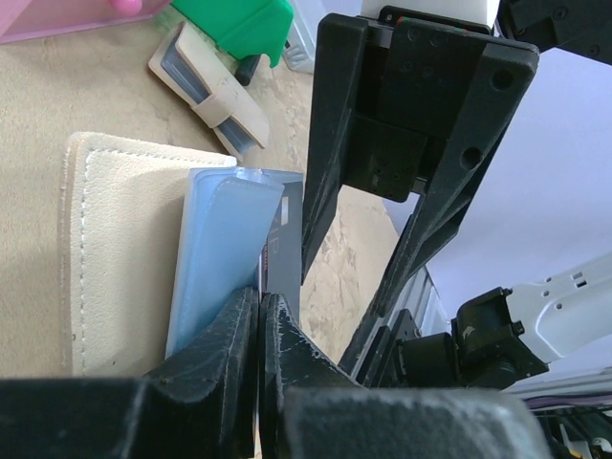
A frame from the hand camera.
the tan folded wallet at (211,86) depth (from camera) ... 11.9 in.
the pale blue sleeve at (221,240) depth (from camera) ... 4.3 in.
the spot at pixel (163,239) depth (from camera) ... 4.1 in.
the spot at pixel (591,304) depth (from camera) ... 14.7 in.
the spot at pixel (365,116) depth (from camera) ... 8.6 in.
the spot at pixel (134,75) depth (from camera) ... 11.2 in.
